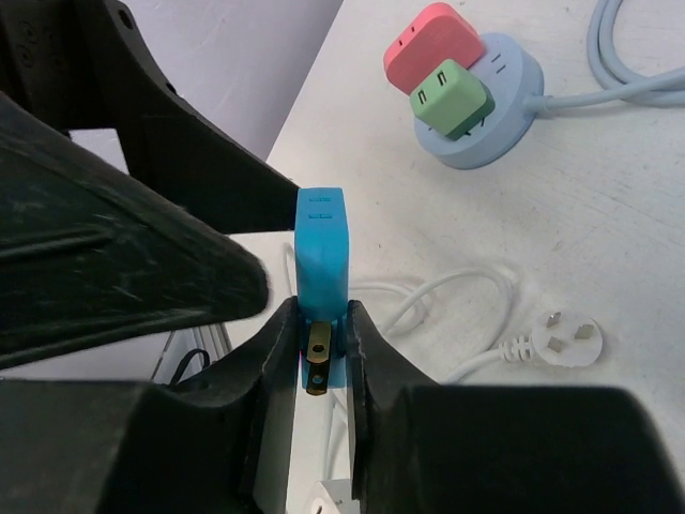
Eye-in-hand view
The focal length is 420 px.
[request] Estimate depth: the round pale-blue socket hub at (505, 138). Use a full sentence.
[reply] In camera coordinates, the round pale-blue socket hub at (505, 138) has a depth of 0.305 m.
[request] Estimate depth: pixel (163, 251). Use a full sentence.
[reply] In camera coordinates, pixel (163, 251) has a depth of 0.089 m.
[request] Estimate depth: the brass prong at (318, 365). Use a full sentence.
[reply] In camera coordinates, the brass prong at (318, 365) has a depth of 0.128 m.
